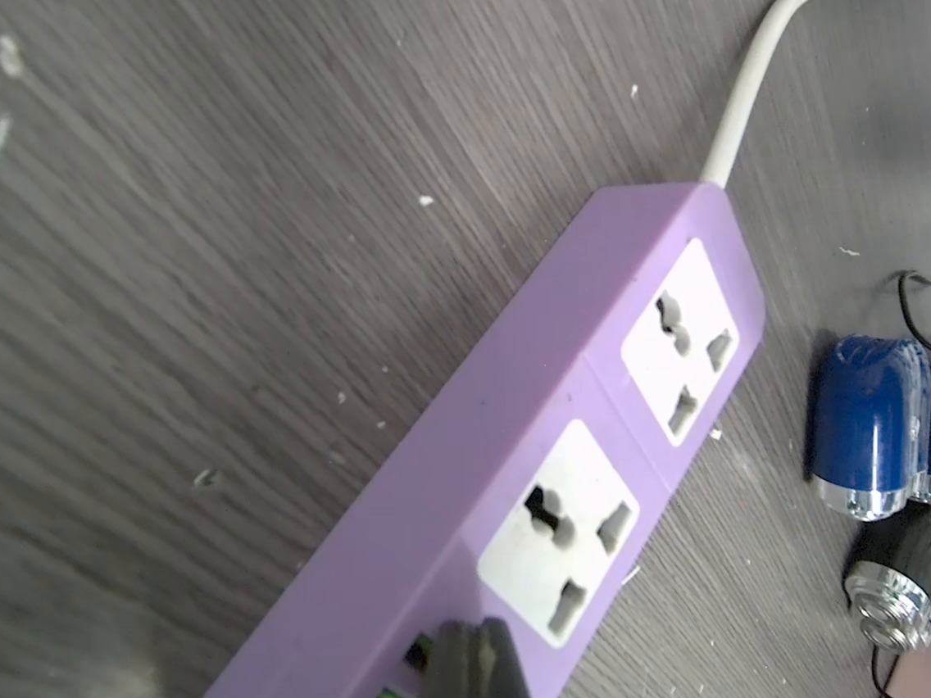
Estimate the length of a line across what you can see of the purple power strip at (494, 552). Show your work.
Actual size ≈ 5.2 cm
Opposite edges: (382, 465), (596, 632)
Size in pixels = √((596 − 382)² + (632 − 465)²) = 271 px
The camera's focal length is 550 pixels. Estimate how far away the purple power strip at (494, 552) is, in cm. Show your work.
Depth = focal length × actual size ÷ size in pixels = 550 × 5.2 ÷ 271 = 10.6 cm
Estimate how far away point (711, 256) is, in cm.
11.9
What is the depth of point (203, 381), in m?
0.093
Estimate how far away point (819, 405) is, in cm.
23.2
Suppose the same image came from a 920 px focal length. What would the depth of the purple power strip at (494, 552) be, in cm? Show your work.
Depth = focal length × actual size ÷ size in pixels = 920 × 5.2 ÷ 271 = 17.7 cm
